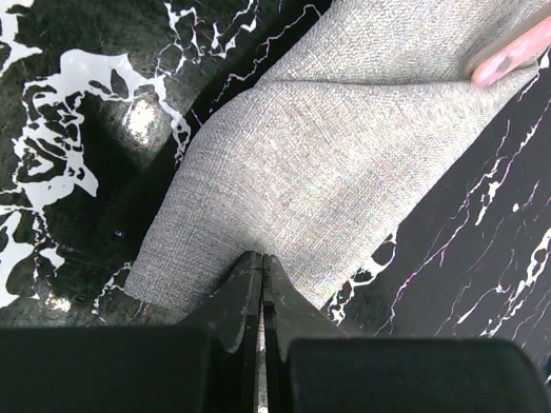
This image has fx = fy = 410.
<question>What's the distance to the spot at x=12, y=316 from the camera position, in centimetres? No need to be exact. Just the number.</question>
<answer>13</answer>
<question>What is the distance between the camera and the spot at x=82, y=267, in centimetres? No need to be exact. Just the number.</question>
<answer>13</answer>
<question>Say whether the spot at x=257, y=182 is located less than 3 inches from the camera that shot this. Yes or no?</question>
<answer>no</answer>
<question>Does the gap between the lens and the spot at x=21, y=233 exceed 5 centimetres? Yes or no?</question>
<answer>yes</answer>
